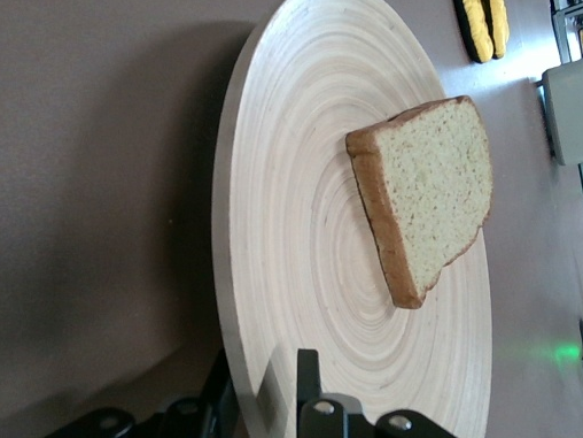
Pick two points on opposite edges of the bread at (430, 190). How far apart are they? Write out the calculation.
True size ≈ 10.9 cm
Endpoints: (406, 111), (452, 262)
Apparent size = sqrt((452 - 406)^2 + (262 - 111)^2) = 158 px
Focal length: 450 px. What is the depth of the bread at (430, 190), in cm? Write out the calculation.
Distance = focal length * true size / apparent size = 450 * 10.9 / 158 = 31.0 cm
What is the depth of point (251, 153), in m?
0.156
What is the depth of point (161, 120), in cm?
18.0
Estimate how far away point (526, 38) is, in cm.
104.6
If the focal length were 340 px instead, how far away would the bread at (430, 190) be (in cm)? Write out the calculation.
Distance = focal length * true size / apparent size = 340 * 10.9 / 158 = 23.5 cm
